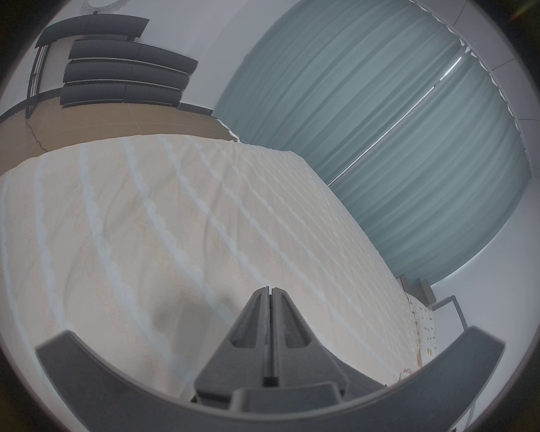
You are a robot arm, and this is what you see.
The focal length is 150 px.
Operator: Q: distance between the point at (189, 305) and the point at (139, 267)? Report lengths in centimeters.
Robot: Around 6.7 centimeters.
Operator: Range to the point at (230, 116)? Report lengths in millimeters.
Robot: The point at (230, 116) sits about 1554 millimeters away.
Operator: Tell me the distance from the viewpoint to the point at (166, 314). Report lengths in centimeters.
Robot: Roughly 10.9 centimeters from the viewpoint.
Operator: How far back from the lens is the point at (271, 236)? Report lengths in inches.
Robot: Its depth is about 11.1 inches.
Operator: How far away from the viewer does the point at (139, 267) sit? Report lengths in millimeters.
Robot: About 117 millimeters.
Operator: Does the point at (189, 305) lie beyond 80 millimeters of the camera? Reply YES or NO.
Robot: YES
